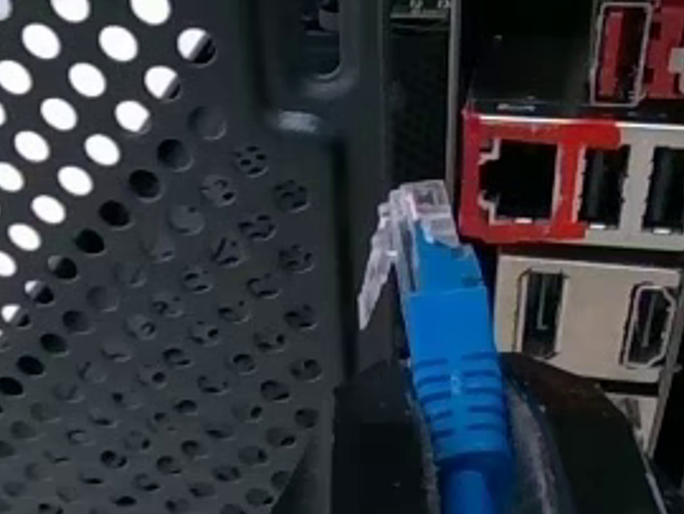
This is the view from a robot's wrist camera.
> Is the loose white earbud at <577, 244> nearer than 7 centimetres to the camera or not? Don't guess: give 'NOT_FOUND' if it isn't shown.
NOT_FOUND
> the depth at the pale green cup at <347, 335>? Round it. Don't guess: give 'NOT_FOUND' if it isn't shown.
NOT_FOUND
> Locate a port with one point. Don't guess: give 'NOT_FOUND' if it isn't shown.
<513, 175>
